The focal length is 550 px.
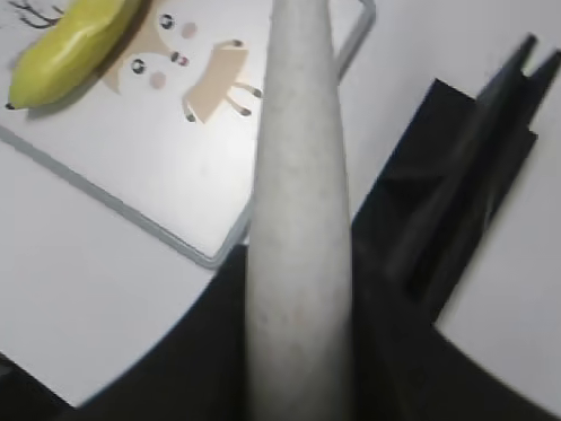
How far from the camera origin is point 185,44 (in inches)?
15.45

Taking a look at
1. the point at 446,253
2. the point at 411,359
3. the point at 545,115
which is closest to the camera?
the point at 411,359

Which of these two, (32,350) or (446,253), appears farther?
(32,350)

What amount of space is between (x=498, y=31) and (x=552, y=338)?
8.26 inches

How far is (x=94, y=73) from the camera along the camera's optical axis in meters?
0.398

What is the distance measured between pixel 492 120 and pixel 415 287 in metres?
0.086

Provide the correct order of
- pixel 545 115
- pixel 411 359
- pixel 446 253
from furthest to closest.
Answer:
pixel 545 115
pixel 446 253
pixel 411 359

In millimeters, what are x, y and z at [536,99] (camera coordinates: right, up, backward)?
(119, 51, -250)

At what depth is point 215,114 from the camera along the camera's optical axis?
1.270ft

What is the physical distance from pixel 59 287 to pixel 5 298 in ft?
0.125

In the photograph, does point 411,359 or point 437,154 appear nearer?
point 411,359

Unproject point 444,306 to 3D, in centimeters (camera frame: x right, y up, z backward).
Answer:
(10.9, -6.4, -36.9)

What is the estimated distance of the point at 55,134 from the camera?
399mm

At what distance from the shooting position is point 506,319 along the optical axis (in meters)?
0.364

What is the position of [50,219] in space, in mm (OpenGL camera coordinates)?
(-160, -6, -398)

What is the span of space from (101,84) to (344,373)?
1.157 feet

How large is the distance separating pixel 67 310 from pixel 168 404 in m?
0.353

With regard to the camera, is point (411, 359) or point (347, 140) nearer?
point (411, 359)

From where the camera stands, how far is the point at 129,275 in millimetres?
390

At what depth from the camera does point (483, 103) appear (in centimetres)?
29.5

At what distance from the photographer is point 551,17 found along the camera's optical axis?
0.372 meters

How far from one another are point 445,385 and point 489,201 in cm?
20.6

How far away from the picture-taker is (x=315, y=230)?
9.9 centimetres
